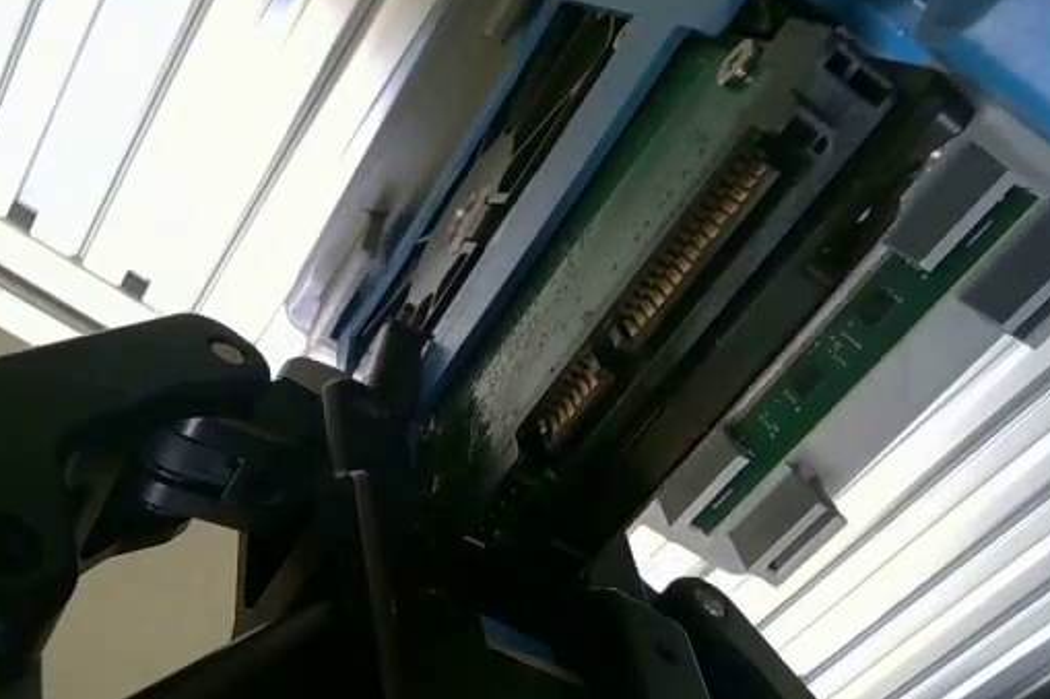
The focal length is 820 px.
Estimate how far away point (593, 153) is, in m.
0.114
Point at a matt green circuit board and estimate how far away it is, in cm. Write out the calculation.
Pixel: (902, 291)
Edges: (827, 324), (871, 367)
Size in the image = sqrt((871 - 827)^2 + (367 - 324)^2) = 62 px
True size ≈ 1.9 cm
Depth = focal length * true size / size in the image = 820 * 1.9 / 62 = 25.1 cm
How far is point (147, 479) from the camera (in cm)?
10.3
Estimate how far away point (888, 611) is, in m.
0.331
